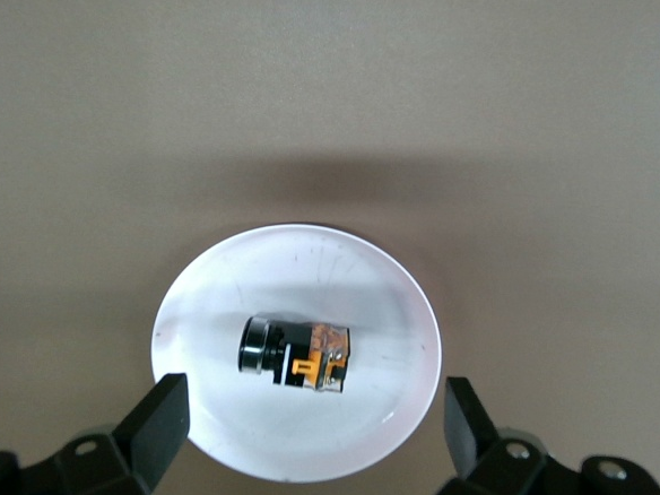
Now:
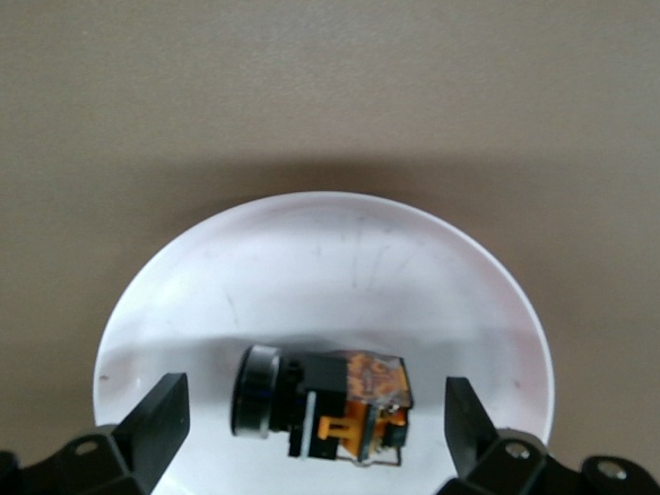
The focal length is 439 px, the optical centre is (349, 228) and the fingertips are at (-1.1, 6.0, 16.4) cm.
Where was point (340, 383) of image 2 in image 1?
[306, 341]
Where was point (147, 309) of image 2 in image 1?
[185, 293]
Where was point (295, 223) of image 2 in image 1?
[281, 240]
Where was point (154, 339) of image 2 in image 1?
[189, 312]
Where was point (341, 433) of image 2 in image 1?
[306, 370]
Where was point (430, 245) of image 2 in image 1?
[367, 257]
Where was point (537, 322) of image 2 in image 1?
[433, 315]
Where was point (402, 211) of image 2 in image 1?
[350, 238]
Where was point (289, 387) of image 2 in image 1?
[275, 341]
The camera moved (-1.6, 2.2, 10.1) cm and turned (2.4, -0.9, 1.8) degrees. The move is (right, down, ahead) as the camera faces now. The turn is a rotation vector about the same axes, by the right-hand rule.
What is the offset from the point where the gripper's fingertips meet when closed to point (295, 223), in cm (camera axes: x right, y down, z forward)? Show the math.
Match in image 1: (281, 240)
Lens distortion: small
Without the rotation = (281, 240) rotated by (-2.4, 0.9, -1.8) degrees = (289, 260)
Parallax in y = 260 − 223 = 37 px
Pixels from centre = 260 − 228 = 32 px
Depth = (focal length × move down − pixels from centre × move ahead) / parallax = (439 × 2.2 − 32 × 10.1) / 37 = (965.8 − 323.2) / 37 = 642.6 / 37 = 17.4 cm
Right of the camera = (x − centre x) × depth / focal length = (295 − 349) × 17.4 / 439 = -2.1 cm
Down from the camera = (y − centre y) × depth / focal length = (223 − 228) × 17.4 / 439 = -0.2 cm
From the fingertips = (right, down, depth) − fingertips = (-2.1, -0.2, 17.4) − (-1.1, 6.0, 16.4) = (-1.0, -6.2, 1.0) cm
Between the fingers? no
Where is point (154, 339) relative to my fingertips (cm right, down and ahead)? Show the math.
Match in image 1: (189, 312)
Lens distortion: small
Without the rotation = (189, 312) rotated by (-2.4, 0.9, -1.8) degrees = (198, 336)
Parallax in x = 198 − 154 = 44 px
Pixels from centre = 198 − 349 = -151 px
Depth = (focal length × move right − pixels from centre × move ahead) / parallax = (439 × (-1.6) − (-151) × 10.1) / 44 = (-702.4 − (-1525.1)) / 44 = 822.7 / 44 = 18.7 cm
Right of the camera = (x − centre x) × depth / focal length = (154 − 349) × 18.7 / 439 = -8.3 cm
Down from the camera = (y − centre y) × depth / focal length = (339 − 228) × 18.7 / 439 = 4.7 cm
From the fingertips = (right, down, depth) − fingertips = (-8.3, 4.7, 18.7) − (-1.1, 6.0, 16.4) = (-7.2, -1.3, 2.3) cm
Between the fingers? no
